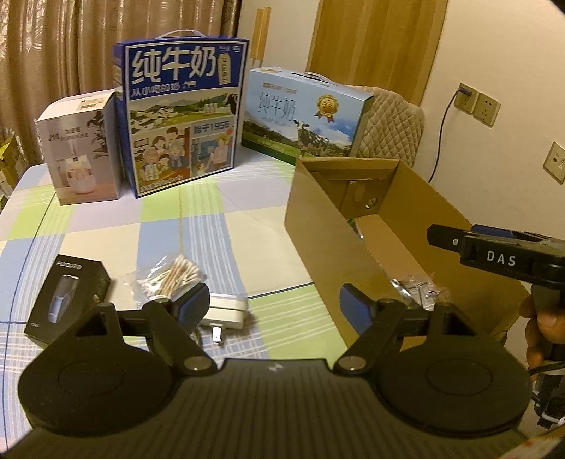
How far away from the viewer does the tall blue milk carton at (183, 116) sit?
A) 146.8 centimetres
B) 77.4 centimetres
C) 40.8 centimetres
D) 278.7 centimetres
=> C
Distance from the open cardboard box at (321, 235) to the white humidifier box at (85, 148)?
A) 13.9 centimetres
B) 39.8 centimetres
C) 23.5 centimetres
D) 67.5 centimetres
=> B
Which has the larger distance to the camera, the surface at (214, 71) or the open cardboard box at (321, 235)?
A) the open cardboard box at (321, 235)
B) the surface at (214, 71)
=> B
